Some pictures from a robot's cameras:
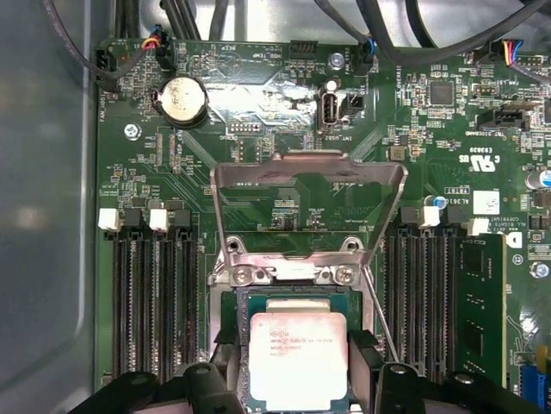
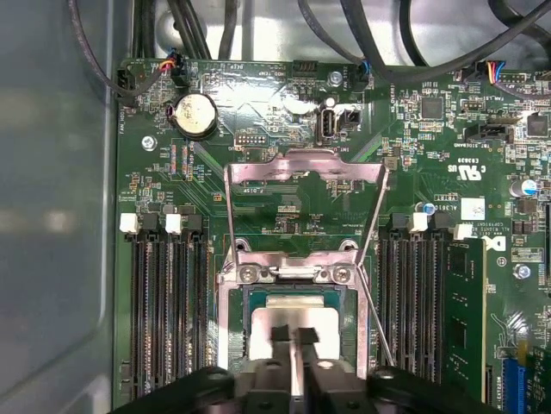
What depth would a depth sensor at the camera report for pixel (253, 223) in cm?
17
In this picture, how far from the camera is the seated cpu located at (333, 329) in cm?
17
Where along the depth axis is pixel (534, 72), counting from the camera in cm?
18
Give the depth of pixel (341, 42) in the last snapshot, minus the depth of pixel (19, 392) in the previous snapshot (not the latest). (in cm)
8
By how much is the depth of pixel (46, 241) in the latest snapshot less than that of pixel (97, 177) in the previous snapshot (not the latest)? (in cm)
4
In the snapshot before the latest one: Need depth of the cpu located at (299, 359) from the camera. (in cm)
15
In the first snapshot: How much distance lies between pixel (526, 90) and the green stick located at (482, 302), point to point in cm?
11
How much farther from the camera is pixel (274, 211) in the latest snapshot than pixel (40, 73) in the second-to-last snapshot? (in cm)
6
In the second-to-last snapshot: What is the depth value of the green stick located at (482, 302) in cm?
14
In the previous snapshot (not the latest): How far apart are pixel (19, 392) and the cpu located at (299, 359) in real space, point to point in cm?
10
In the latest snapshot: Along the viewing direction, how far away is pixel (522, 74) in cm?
18
